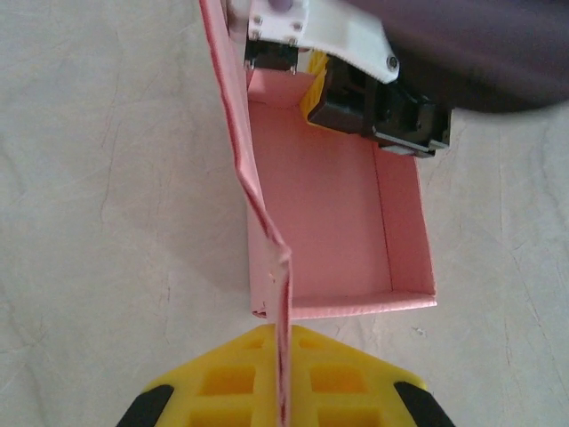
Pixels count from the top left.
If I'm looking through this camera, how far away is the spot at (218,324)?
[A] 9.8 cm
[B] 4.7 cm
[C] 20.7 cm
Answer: C
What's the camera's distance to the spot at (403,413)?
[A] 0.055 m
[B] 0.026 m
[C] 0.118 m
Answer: A
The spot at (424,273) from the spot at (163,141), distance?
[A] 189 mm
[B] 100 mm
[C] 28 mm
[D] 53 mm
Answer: A
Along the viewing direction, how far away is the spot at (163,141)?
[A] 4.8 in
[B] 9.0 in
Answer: B
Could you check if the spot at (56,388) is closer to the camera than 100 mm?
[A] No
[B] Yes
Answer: A
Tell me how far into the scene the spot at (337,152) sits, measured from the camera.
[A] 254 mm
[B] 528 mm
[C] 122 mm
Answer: A
